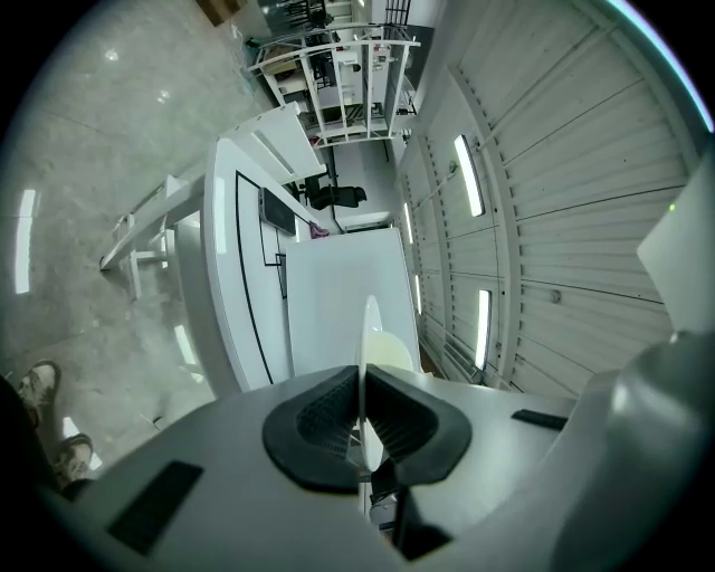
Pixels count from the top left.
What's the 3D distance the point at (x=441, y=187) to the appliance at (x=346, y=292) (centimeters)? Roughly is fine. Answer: 397 cm.
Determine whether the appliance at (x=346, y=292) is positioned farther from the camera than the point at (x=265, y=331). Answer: Yes.
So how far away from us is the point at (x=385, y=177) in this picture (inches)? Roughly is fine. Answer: 158 in.
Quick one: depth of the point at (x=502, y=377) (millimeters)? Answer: 1837 mm.
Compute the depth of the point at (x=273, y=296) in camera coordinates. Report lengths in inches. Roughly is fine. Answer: 12 in.
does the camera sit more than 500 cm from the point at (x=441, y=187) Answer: No.
